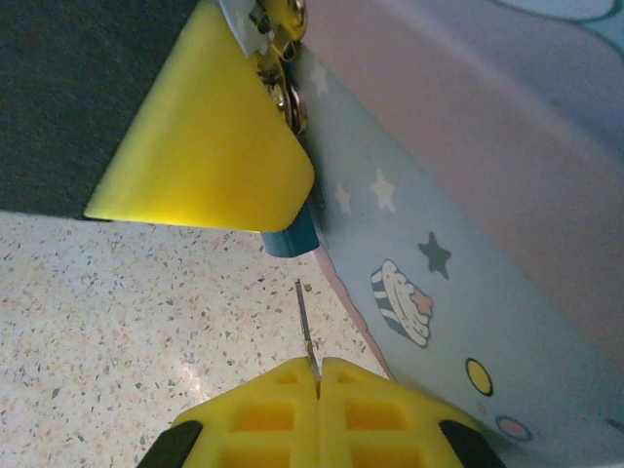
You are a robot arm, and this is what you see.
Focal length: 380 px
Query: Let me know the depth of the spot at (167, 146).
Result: The distance between the lens and the spot at (167, 146) is 5.6 cm.
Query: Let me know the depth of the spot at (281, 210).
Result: The distance between the lens and the spot at (281, 210) is 7.8 cm.
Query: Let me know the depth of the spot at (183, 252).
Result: The distance between the lens and the spot at (183, 252) is 19.4 cm.
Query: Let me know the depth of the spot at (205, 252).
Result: The distance between the lens and the spot at (205, 252) is 19.0 cm.
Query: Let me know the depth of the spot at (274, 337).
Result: The distance between the lens and the spot at (274, 337) is 16.3 cm.
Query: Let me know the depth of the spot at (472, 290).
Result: The distance between the lens and the spot at (472, 290) is 5.5 cm.
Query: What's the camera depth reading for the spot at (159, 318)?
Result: In camera coordinates, the spot at (159, 318) has a depth of 18.4 cm.
